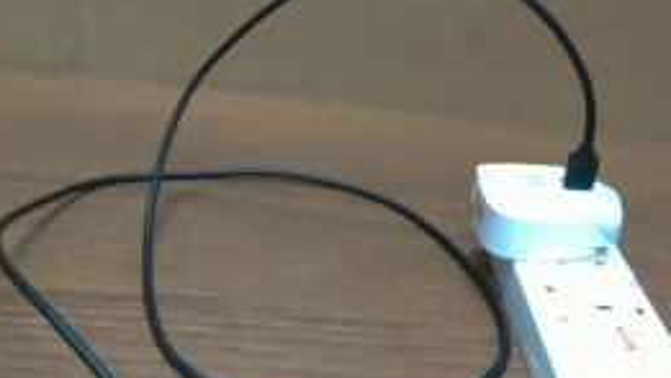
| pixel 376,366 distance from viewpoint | 38.2cm |
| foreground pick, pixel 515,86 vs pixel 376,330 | Pixel 376,330 |
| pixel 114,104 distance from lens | 57.9cm |
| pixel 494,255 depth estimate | 44.7cm |
